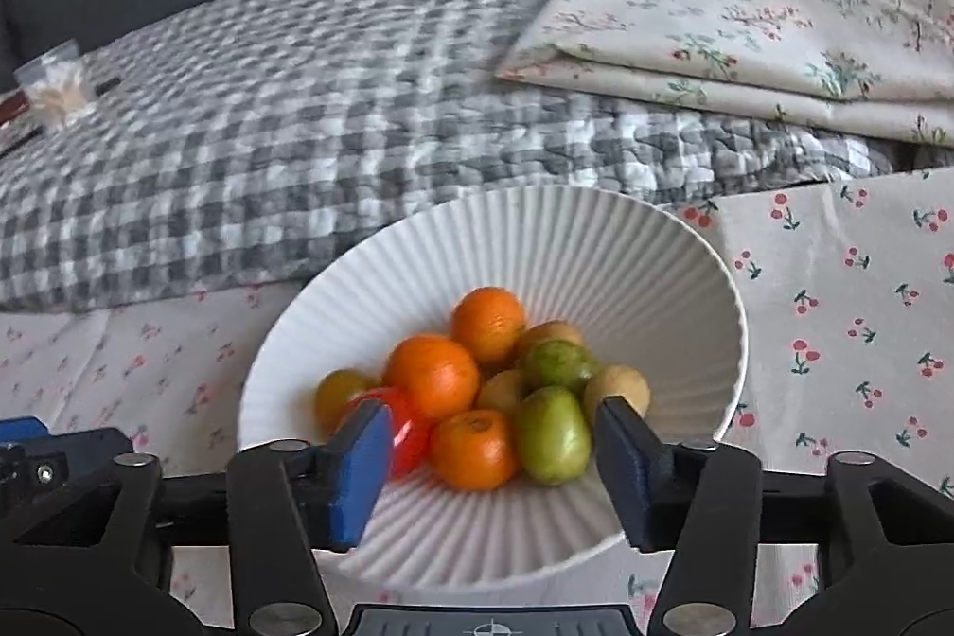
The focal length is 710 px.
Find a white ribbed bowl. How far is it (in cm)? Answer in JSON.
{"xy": [606, 262], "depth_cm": 32.7}
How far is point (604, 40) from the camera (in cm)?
39.7
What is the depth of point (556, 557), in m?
0.207
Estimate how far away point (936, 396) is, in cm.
24.3
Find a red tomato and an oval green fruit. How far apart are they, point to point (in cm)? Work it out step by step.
Red tomato: pixel (411, 433), depth ≈ 26.1 cm
Oval green fruit: pixel (553, 442), depth ≈ 24.4 cm
Difference across the image ≈ 5.2 cm
Depth difference = 26.1 − 24.4 = 1.7 cm
Total distance = √(difference across the image² + depth difference²) = √(5.2² + 1.7²) = 5.5 cm
